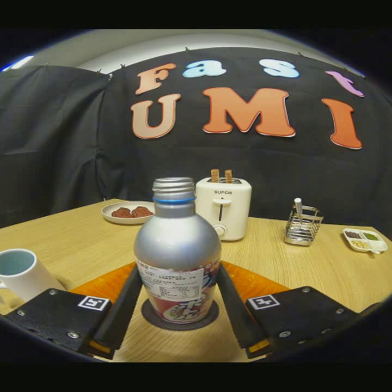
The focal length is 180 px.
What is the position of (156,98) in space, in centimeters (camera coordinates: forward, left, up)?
(75.0, 18.0, 56.4)

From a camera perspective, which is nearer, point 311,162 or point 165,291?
point 165,291

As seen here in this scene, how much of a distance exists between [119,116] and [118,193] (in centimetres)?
50.2

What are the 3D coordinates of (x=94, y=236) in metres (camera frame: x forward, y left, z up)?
(0.384, 0.252, -0.116)

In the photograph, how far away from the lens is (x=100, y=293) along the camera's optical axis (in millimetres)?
82

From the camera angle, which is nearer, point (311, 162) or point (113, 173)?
point (311, 162)

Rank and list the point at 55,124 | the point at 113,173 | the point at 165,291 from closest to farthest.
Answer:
the point at 165,291, the point at 55,124, the point at 113,173

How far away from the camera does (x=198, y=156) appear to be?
766 millimetres

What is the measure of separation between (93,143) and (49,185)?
1.126 ft

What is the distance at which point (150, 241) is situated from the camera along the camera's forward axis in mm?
107

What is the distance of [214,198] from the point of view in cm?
40.2

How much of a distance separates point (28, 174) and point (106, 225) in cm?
47.5

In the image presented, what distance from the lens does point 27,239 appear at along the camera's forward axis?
28.6 cm

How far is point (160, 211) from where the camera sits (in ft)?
0.369

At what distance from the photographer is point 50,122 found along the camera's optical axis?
532mm

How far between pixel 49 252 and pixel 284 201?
31.50 inches

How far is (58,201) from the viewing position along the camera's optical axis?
649 mm
